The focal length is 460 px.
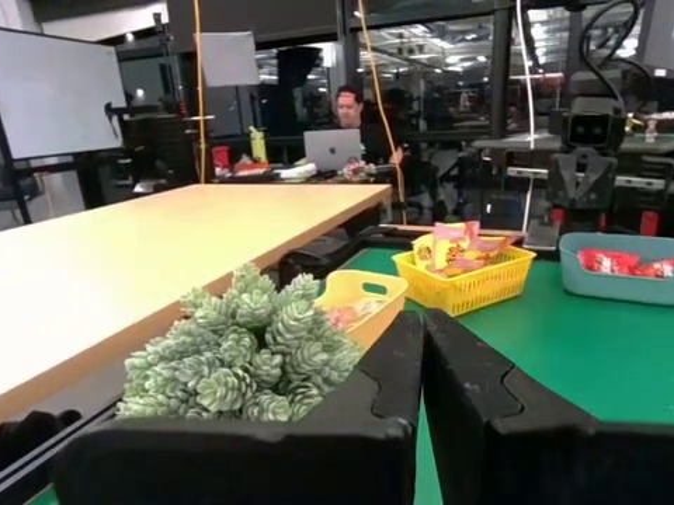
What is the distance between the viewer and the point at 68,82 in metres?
3.023

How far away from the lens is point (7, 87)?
2.791 metres

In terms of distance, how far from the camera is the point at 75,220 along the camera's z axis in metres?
1.146

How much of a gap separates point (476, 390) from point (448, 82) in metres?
3.382

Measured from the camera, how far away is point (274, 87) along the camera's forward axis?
3.300 metres

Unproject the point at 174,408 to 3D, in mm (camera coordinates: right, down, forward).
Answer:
(-84, 81, 239)

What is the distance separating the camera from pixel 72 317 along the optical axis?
0.566 metres

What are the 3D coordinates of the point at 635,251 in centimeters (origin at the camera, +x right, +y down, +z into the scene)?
(40.6, -0.1, 59.1)

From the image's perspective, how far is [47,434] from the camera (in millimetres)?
432

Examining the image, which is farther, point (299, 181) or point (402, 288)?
point (299, 181)

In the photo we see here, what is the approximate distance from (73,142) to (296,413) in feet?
10.927

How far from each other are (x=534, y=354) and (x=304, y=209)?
71.2 centimetres

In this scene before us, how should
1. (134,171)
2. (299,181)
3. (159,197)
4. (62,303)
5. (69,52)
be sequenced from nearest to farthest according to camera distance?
(62,303), (159,197), (299,181), (134,171), (69,52)

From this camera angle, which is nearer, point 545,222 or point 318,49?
point 545,222

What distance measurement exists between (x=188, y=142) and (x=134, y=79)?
5.287 ft

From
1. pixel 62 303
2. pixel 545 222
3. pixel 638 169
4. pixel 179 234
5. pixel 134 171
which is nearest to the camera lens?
pixel 638 169

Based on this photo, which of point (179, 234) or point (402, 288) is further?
point (179, 234)

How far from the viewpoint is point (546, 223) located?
2.661 feet

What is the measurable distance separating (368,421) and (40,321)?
24.39 inches

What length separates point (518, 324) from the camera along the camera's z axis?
0.504 meters

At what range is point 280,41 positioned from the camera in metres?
3.236

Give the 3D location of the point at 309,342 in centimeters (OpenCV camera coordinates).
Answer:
(-1.6, 5.3, 26.7)

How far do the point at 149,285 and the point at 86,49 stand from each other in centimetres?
315.2
